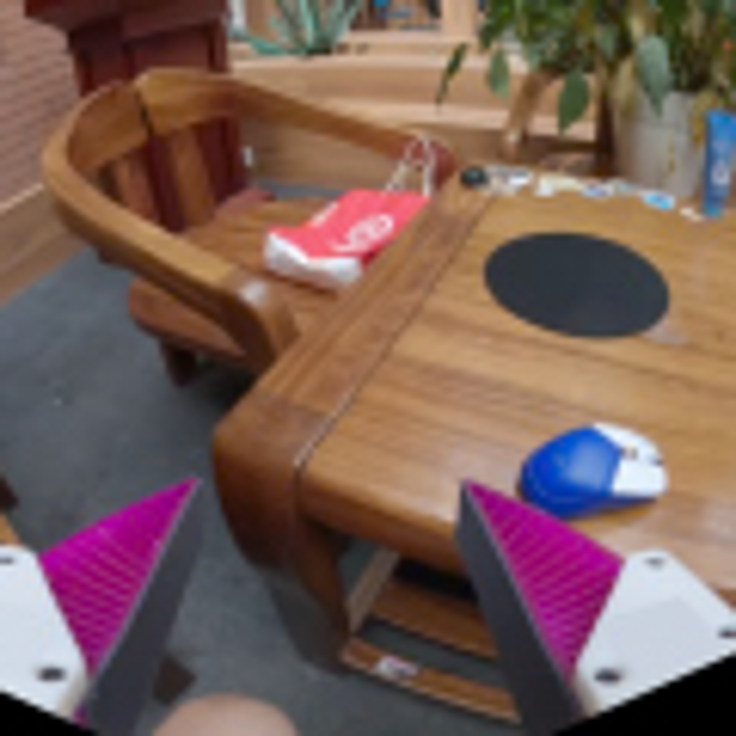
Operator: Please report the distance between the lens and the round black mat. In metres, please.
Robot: 0.54 metres
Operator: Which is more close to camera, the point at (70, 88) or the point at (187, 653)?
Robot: the point at (187, 653)
